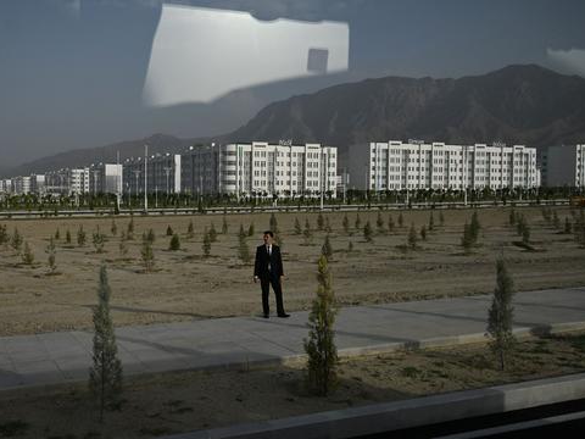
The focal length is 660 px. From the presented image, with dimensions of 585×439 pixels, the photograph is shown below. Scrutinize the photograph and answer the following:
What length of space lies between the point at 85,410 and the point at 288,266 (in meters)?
12.0

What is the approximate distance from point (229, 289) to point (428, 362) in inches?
248

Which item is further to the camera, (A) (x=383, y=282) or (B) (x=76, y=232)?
(B) (x=76, y=232)

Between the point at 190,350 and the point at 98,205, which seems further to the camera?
the point at 98,205

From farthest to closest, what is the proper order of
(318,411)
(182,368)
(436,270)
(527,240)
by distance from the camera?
1. (527,240)
2. (436,270)
3. (182,368)
4. (318,411)

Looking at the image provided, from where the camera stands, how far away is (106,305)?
496cm

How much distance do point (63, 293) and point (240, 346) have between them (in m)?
6.28

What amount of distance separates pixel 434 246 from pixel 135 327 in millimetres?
16559

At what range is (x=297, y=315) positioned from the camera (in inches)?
362

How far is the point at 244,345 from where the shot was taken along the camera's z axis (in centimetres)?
719

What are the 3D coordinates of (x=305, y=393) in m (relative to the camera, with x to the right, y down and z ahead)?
(0.11, 1.51, 5.68)

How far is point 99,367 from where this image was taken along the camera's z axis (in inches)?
200

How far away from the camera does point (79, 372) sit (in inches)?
237

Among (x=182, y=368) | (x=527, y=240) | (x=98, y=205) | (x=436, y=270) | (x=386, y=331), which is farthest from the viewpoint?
(x=98, y=205)

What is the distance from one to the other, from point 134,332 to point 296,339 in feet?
6.63

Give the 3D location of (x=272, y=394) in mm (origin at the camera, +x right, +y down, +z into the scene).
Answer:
(-175, 1511, 5657)

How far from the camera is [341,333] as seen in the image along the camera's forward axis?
781 centimetres

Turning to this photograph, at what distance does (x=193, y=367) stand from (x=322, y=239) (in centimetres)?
2111

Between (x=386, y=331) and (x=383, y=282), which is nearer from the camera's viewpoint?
(x=386, y=331)

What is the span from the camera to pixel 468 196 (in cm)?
7545

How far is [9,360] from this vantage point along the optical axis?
6477 millimetres

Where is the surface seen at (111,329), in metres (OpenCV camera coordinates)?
(-1.40, 0.85, 5.01)

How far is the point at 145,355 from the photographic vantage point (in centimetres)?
675
